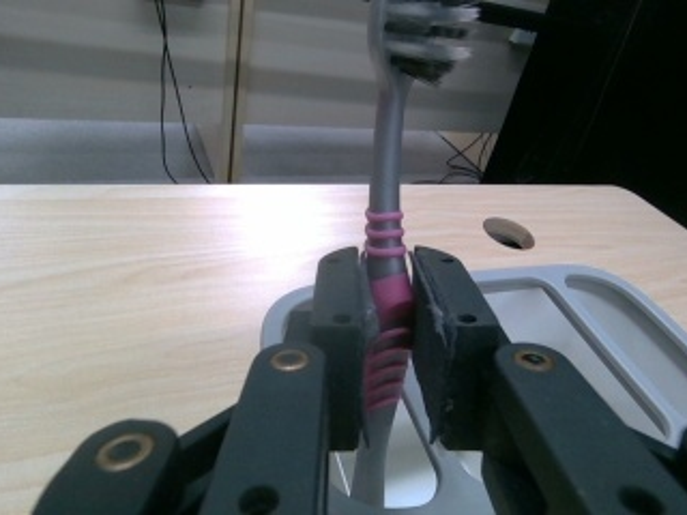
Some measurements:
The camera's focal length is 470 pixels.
Query: Is the point at (16, 286) less than 200 mm away from where the picture was taken? Write 1 for yes and 0 for no.
Result: 0
Query: Where in the image do you see a toothbrush, and how far from the camera (in millimeters)?
Result: (385, 230), 96 mm
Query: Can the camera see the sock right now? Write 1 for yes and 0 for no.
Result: 0
